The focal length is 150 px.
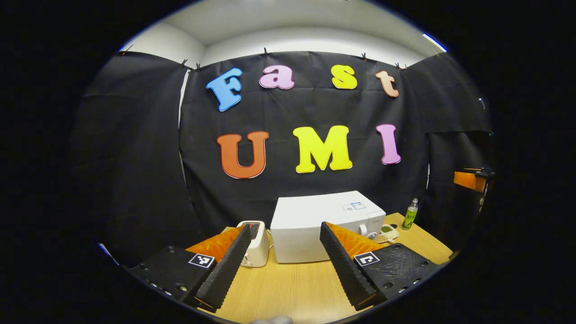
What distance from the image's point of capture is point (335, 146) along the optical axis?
79.4 cm

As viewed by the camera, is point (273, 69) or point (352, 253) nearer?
point (352, 253)

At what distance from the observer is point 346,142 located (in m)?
0.789

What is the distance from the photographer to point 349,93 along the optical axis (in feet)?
2.450

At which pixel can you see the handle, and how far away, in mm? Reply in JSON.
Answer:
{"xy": [363, 229], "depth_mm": 358}

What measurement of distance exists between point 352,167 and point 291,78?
720mm

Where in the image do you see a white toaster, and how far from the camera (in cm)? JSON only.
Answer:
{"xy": [254, 245], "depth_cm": 39.8}

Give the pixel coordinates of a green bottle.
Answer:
[410,215]

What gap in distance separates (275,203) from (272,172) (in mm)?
207

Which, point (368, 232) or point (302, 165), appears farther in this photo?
point (302, 165)

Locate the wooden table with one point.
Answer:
[288,287]

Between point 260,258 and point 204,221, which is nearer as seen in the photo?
point 260,258

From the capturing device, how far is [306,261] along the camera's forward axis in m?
0.414

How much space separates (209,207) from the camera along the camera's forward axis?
0.771m

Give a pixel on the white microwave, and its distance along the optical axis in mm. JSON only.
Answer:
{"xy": [314, 225], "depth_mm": 373}

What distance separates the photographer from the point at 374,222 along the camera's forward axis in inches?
14.44

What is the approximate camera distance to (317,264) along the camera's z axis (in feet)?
1.353

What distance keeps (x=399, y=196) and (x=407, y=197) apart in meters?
0.085

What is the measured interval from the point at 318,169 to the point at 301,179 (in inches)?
4.65

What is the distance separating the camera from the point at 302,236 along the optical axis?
38.0cm

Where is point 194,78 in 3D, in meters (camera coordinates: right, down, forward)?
(-0.657, -0.691, 0.680)

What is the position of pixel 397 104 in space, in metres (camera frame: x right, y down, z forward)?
(0.771, -0.478, 0.698)
